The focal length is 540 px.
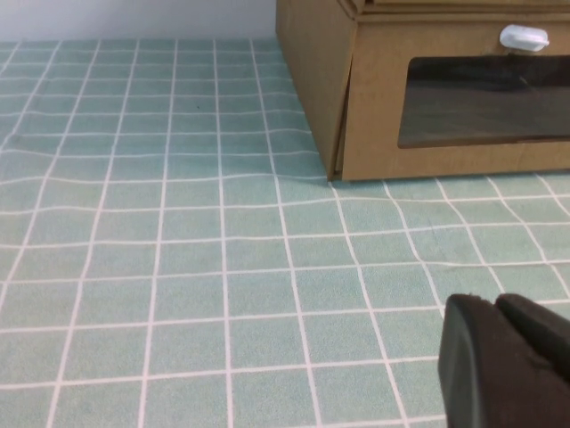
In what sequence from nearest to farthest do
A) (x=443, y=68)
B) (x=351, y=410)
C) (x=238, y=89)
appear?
(x=351, y=410) < (x=443, y=68) < (x=238, y=89)

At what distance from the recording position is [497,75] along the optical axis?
425mm

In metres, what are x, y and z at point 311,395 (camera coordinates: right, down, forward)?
(0.018, 0.098, 0.306)

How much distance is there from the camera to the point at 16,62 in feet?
2.003

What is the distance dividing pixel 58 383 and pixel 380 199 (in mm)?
275

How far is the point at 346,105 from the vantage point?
421mm

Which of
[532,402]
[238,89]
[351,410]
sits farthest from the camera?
[238,89]

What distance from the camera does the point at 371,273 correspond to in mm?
382

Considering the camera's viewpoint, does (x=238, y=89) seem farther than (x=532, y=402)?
Yes

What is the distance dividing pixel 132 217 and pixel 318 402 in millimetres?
205

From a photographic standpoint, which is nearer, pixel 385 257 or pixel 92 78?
pixel 385 257

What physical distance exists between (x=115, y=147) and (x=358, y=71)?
22.9 cm

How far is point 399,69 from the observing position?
1.328 feet

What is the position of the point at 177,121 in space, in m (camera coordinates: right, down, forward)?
(-0.100, -0.098, 0.530)

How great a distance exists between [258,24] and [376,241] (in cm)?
40.6

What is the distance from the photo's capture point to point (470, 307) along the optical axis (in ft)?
0.358

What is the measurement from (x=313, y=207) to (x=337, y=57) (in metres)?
0.118

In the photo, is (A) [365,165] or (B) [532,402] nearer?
(B) [532,402]

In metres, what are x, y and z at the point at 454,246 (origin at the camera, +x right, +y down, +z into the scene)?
(0.132, 0.019, 0.409)

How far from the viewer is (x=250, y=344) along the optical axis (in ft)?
1.084

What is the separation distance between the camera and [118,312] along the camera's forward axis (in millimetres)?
345

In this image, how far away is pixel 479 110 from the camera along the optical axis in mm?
440

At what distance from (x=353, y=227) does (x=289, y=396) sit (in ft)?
0.514
